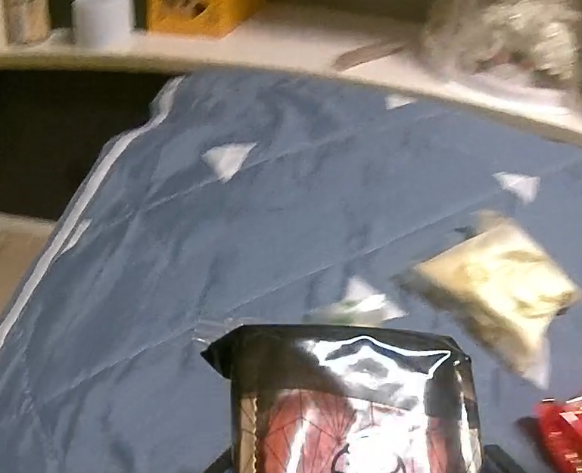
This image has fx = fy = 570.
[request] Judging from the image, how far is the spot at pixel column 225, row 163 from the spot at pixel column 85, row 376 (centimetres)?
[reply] My estimate is 19 cm.
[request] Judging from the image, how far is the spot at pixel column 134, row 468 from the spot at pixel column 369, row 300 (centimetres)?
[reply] My estimate is 16 cm.
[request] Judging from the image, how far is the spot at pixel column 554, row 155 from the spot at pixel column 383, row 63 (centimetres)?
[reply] My estimate is 21 cm.
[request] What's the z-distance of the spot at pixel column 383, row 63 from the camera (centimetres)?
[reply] I'd say 57 cm.
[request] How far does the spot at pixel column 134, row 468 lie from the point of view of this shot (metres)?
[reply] That's 0.23 m.
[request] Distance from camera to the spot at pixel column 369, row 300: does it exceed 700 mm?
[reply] No
